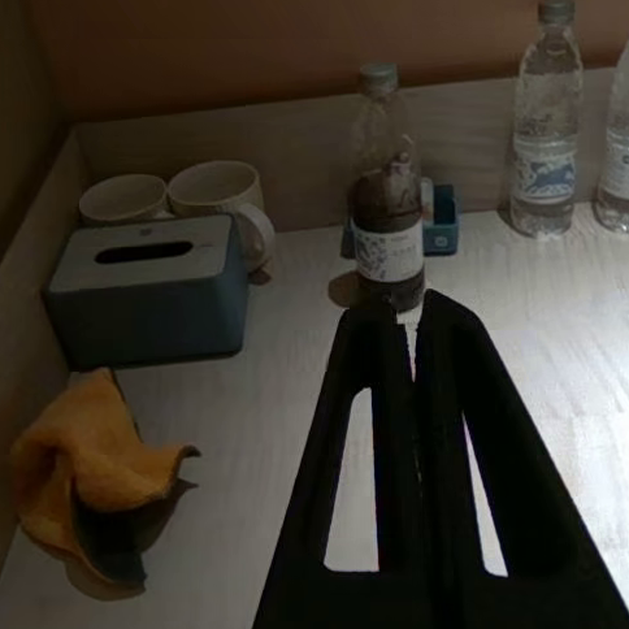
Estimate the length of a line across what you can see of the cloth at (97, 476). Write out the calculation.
Real size ≈ 11.2 cm
Edge pixels: (55, 549), (132, 417)
Size in the image = √((132 - 55)² + (549 - 417)²) = 153 px
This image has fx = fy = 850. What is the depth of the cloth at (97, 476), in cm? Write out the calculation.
Distance from the camera = focal length × real size / size in the image = 850 × 11.2 / 153 = 62.2 cm
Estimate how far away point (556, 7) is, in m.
0.753
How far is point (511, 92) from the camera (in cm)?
83.7
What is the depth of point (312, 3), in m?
0.800
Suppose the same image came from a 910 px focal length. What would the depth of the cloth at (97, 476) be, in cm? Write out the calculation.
Distance from the camera = focal length × real size / size in the image = 910 × 11.2 / 153 = 66.6 cm
